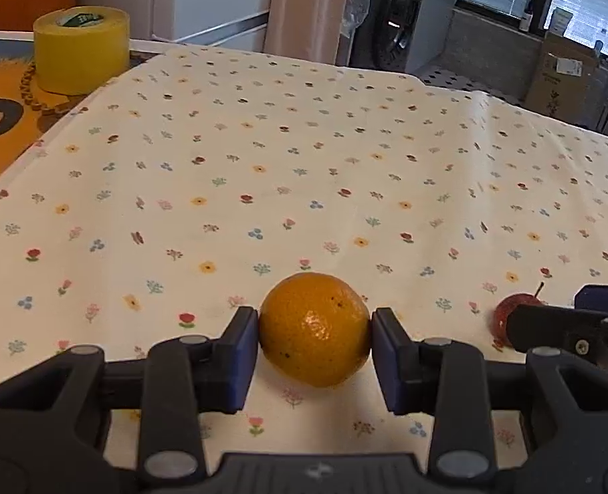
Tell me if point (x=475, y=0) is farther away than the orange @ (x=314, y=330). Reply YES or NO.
YES
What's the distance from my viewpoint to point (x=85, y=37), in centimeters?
32.0 cm
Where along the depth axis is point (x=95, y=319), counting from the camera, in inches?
7.1 in
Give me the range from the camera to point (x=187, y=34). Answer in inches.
33.7 in
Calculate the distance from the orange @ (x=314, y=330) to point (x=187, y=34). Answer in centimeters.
85.4 cm
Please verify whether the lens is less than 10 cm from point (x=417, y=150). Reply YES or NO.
NO
